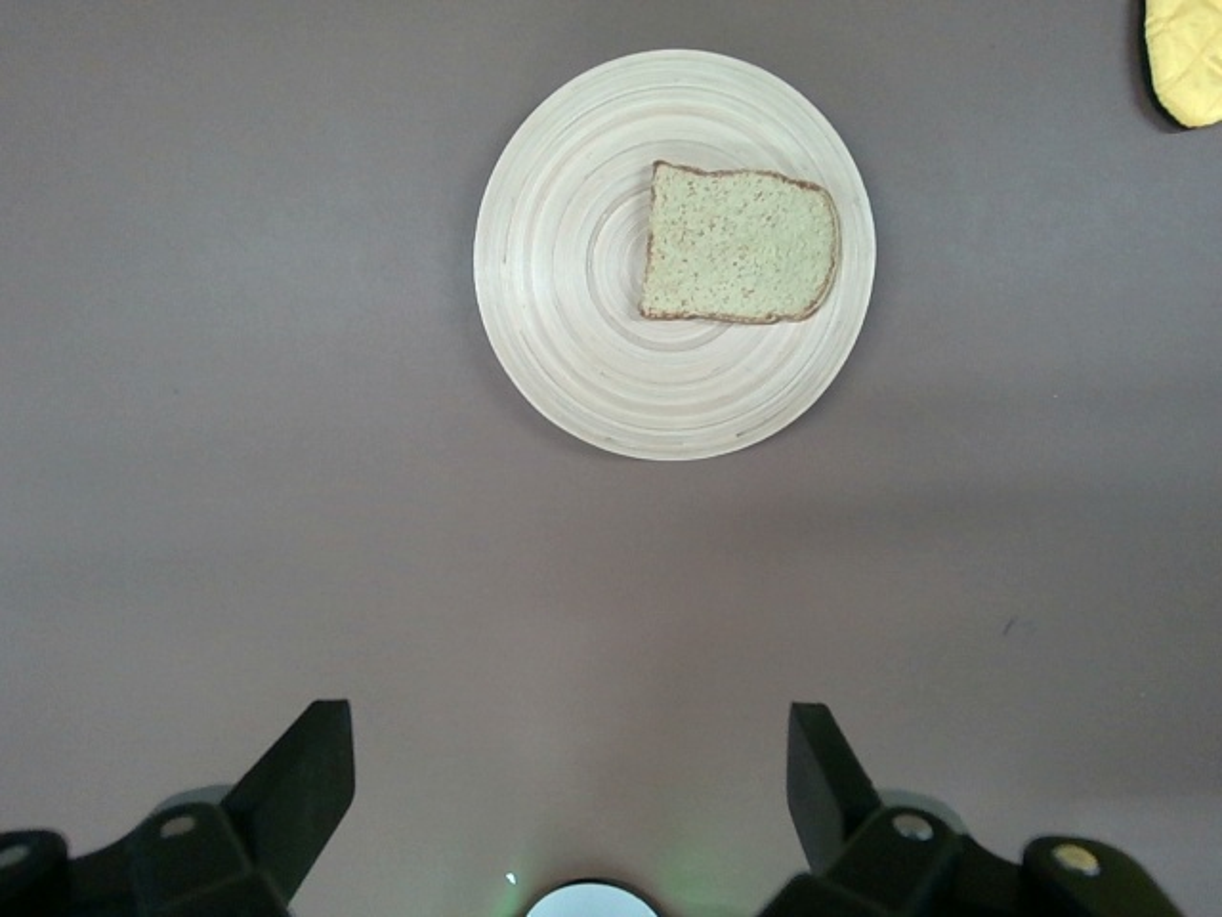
Input: If claim one is that the bread at (745, 243) is narrower than the plate at (638, 386) and claim two is that the bread at (745, 243) is wider than the plate at (638, 386), which is accurate, claim two or claim one?
Output: claim one
Input: If a gripper carried one of them right in front of its camera, which would leave less of the scene visible, the bread at (745, 243) or the plate at (638, 386)?
Output: the plate
